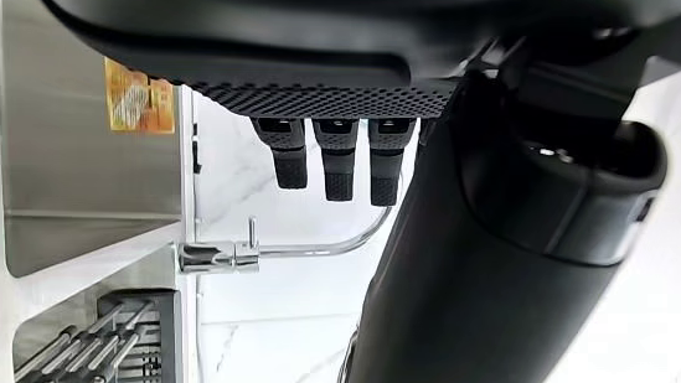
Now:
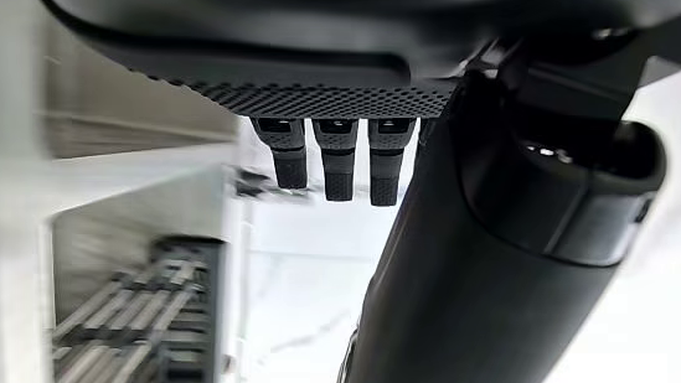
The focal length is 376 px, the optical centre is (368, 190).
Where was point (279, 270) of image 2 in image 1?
[236, 339]
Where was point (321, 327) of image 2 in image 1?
out of view
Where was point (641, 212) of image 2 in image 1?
on the gripper
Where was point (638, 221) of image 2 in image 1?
on the gripper
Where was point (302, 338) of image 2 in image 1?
out of view
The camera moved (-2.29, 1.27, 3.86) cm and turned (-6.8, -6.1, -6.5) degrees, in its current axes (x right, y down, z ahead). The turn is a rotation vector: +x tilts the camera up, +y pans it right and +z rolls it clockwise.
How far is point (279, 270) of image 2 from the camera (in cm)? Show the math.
In image 1: (236, 339)
Lens distortion: small
With the camera's turn undone = (236, 339) rotated by (6.8, 6.1, 6.5) degrees = (271, 273)
Shift in x = 271 − 279 = -8 px, too small to triangulate
Depth ≈ 63.6 cm
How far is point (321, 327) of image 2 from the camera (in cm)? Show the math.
In image 1: out of view, so can't triangulate
Depth ≈ 66.5 cm
